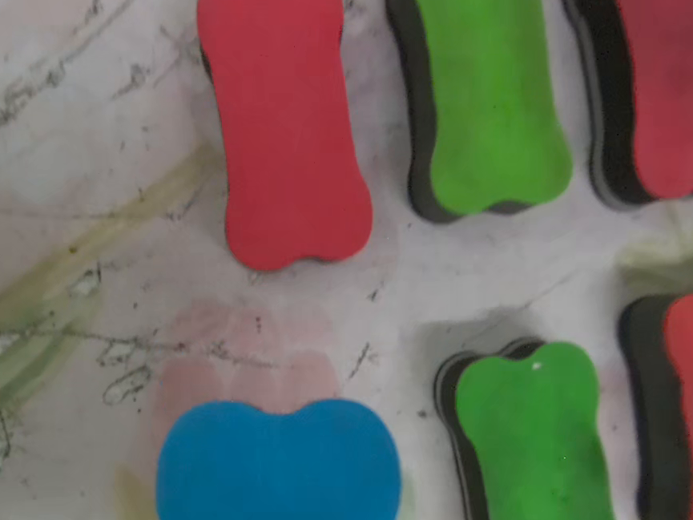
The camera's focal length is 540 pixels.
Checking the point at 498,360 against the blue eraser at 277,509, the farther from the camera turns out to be the point at 498,360.
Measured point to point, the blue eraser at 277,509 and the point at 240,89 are 3.9 inches apart.
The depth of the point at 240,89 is 5.5 inches.
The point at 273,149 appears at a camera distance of 5.5 inches.
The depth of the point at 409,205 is 6.5 inches.
